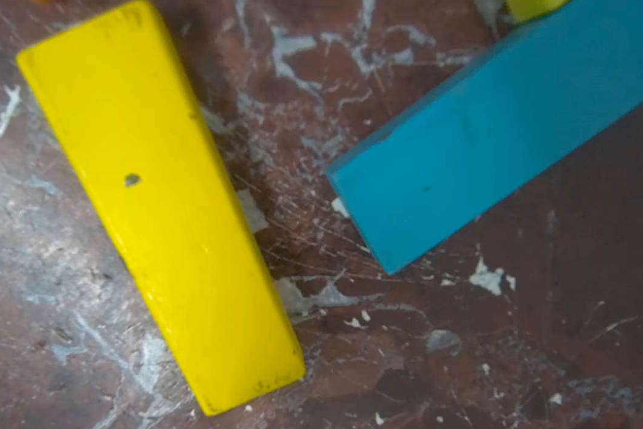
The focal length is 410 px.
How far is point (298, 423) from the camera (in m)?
0.134
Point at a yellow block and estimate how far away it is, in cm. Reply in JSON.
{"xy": [106, 75], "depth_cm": 8.6}
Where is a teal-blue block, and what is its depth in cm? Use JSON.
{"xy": [593, 57], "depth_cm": 9.6}
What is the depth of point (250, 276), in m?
0.102
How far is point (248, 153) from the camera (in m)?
0.108
